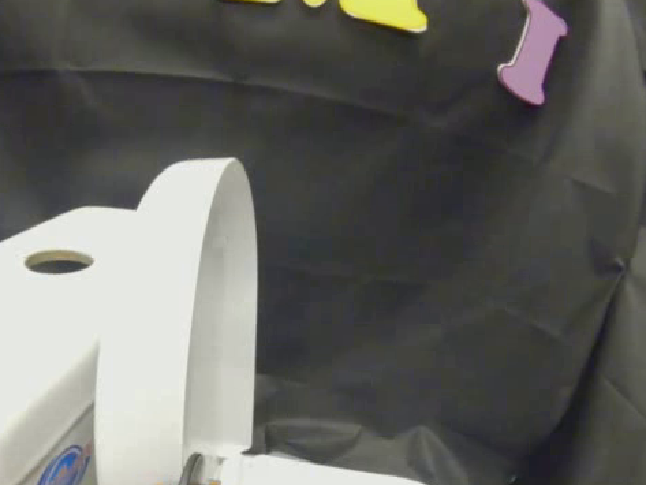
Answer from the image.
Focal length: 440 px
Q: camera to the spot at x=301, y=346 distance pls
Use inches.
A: The spot at x=301, y=346 sits about 40.8 in away.
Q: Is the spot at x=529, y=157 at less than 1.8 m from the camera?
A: yes
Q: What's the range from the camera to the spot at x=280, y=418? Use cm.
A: 111.2 cm from the camera.
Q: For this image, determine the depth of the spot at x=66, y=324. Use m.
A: Depth: 0.190 m.
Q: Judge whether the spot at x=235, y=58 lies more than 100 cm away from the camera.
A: no
